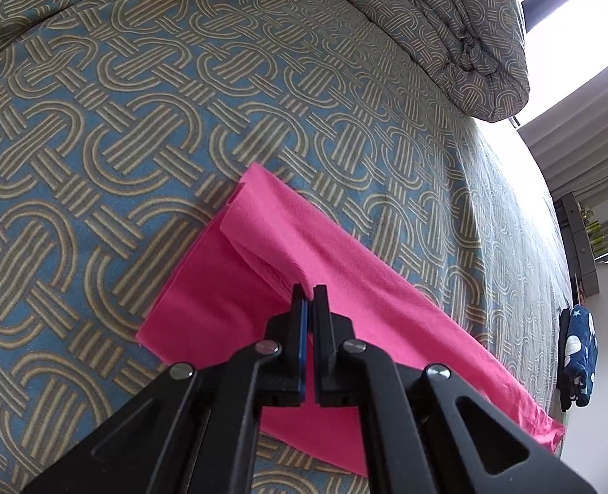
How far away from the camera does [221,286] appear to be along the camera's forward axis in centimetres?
14.0

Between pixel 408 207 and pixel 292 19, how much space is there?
0.29m

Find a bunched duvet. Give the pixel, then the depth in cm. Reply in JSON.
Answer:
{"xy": [454, 24], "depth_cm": 36.6}

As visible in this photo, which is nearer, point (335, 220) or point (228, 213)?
point (228, 213)

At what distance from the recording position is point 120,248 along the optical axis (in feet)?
0.40

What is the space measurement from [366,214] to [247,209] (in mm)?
109

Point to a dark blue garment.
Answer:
[579, 357]

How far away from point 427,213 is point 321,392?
24.9 cm

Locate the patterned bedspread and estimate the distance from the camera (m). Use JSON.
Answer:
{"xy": [98, 143], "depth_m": 0.125}

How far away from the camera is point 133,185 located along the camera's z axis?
5.23 inches

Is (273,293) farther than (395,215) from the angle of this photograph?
No

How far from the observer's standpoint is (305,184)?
195mm

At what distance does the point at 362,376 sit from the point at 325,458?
0.11 m

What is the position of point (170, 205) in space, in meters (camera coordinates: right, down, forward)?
(-0.077, -0.022, 0.142)

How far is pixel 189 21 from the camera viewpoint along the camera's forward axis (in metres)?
0.18

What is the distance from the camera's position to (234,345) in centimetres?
13.3

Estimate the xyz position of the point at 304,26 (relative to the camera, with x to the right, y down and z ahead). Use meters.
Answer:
(-0.001, -0.289, 0.275)

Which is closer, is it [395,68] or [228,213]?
[228,213]

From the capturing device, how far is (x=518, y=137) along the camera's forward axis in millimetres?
946

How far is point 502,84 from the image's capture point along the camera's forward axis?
0.39 metres
